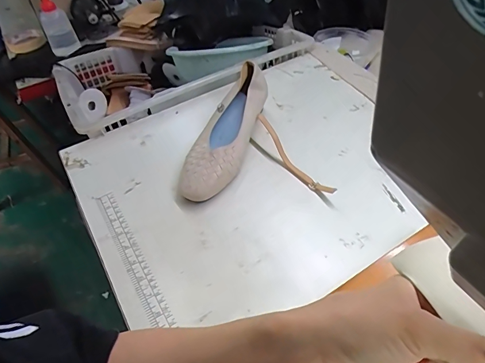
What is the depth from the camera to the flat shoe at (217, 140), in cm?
55.8
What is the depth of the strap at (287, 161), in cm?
53.7
